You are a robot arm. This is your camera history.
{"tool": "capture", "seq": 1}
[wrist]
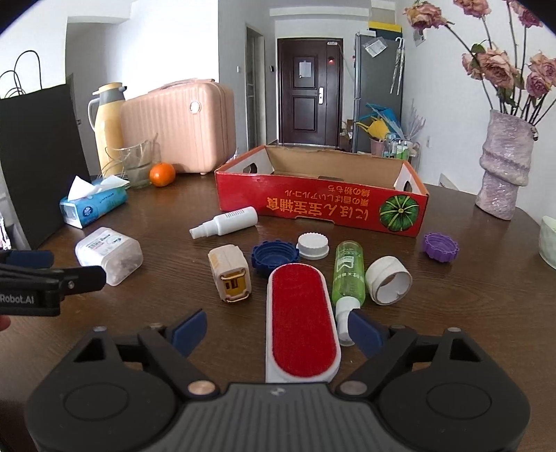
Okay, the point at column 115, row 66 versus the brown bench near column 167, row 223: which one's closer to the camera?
brown bench near column 167, row 223
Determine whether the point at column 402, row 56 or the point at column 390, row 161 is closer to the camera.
point at column 390, row 161
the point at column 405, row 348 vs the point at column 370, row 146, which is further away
point at column 370, row 146
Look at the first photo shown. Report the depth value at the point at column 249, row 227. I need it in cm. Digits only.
38.1
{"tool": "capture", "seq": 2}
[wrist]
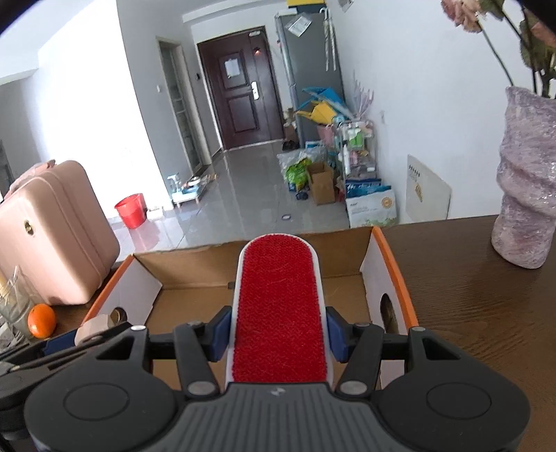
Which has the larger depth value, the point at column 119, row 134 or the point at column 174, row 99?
point at column 174, row 99
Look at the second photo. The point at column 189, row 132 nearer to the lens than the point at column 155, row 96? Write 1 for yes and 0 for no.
0
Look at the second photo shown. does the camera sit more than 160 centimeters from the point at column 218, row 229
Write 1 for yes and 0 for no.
1
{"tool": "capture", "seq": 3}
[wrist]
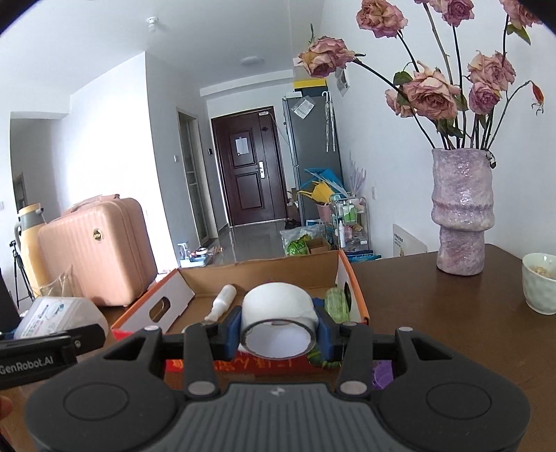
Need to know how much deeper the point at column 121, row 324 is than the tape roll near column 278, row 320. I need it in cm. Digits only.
19.3
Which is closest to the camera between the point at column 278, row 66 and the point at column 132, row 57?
point at column 132, row 57
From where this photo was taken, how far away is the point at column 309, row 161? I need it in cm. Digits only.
285.3
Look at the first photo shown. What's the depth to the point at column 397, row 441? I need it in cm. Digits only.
3.7
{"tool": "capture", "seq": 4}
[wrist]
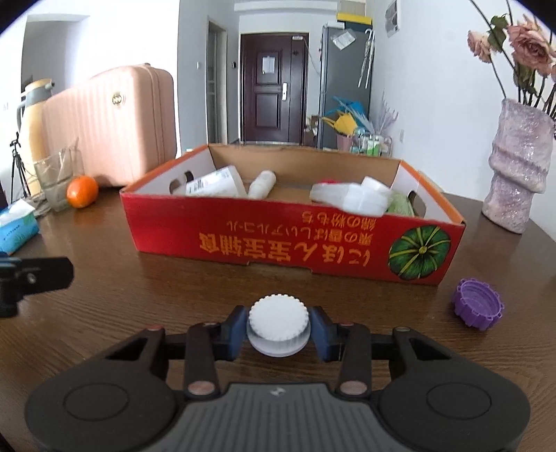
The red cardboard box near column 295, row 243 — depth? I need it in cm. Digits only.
21.8
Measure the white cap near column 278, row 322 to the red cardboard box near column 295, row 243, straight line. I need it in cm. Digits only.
9.7
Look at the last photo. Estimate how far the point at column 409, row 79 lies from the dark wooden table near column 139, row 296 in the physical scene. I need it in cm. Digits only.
187.0
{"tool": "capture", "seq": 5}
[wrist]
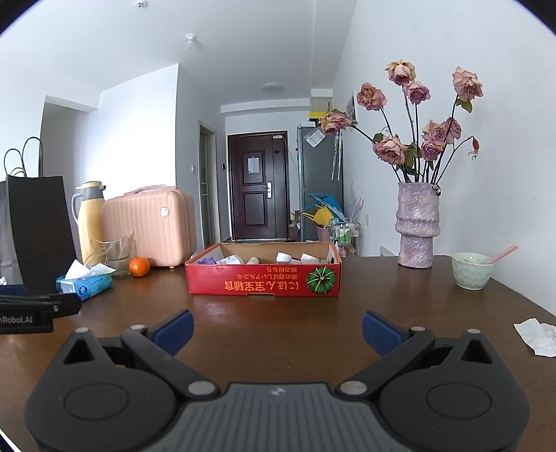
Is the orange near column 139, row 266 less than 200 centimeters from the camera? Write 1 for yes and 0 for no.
1
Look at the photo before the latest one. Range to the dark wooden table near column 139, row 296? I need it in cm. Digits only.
20.4
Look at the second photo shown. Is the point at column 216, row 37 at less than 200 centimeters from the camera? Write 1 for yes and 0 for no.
0
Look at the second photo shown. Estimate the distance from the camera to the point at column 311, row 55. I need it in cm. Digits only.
205.3
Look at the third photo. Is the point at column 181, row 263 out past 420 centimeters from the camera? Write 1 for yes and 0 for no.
0
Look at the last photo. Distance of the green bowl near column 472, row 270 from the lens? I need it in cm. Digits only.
45.6
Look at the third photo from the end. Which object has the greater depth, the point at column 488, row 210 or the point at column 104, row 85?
point at column 104, row 85
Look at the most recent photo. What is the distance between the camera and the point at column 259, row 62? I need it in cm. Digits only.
268.6
